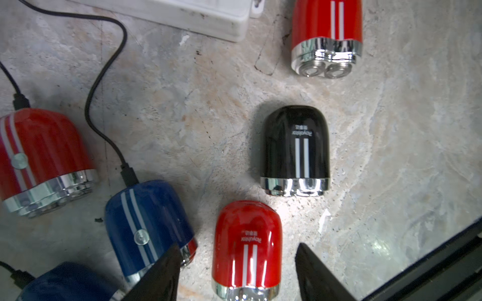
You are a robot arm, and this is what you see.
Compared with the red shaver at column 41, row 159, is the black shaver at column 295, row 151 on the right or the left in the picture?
right
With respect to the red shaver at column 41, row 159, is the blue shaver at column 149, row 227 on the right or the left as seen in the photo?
right
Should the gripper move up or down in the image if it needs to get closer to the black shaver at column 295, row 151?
up
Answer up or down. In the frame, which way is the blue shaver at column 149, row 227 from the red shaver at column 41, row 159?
down
